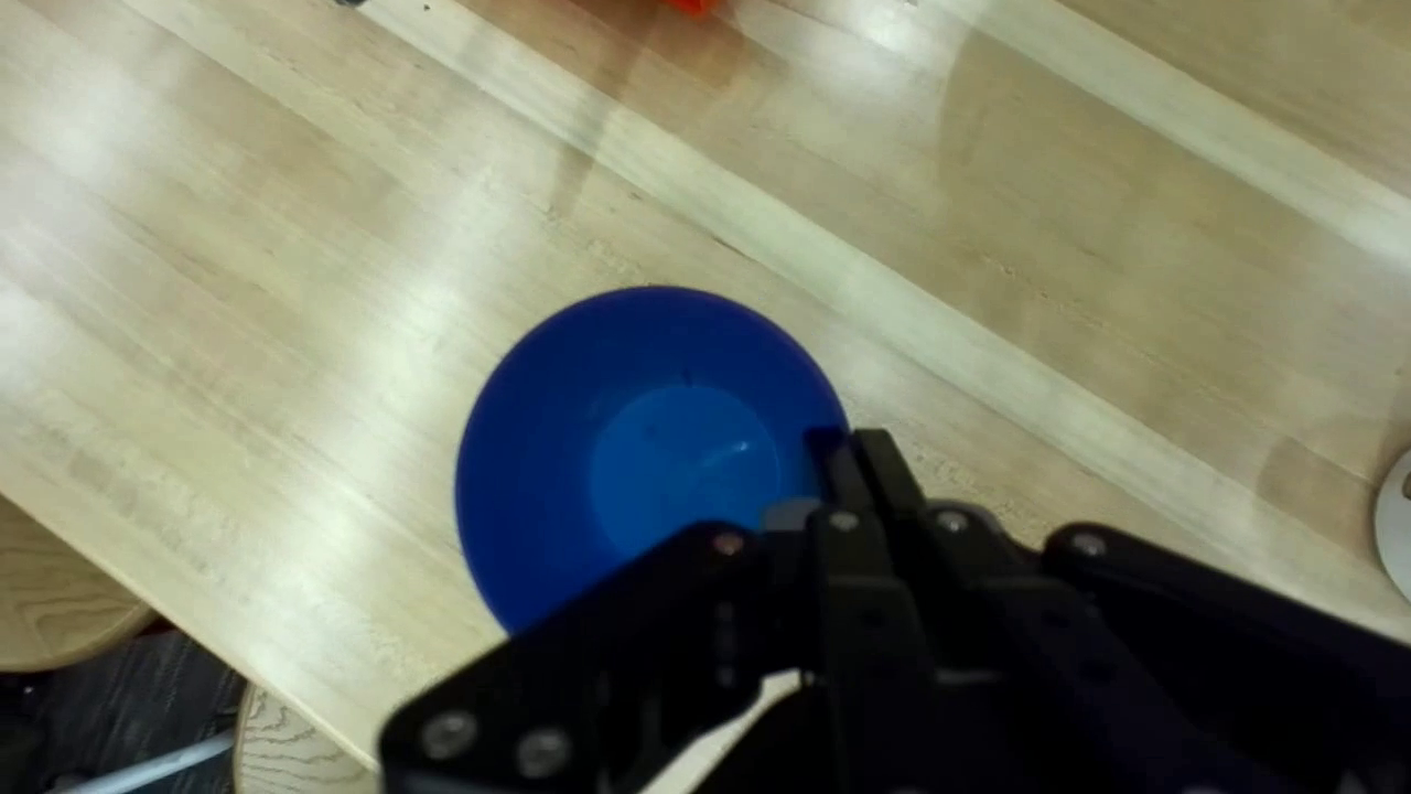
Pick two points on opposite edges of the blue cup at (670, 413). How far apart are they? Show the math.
Physical span ≈ 8.0 cm
Edges: (455, 507), (807, 354)
Apparent span = sqrt((807 - 455)^2 + (507 - 354)^2) = 384 px
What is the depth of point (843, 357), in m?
0.333
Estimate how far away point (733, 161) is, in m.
0.342
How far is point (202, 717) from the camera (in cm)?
124.1
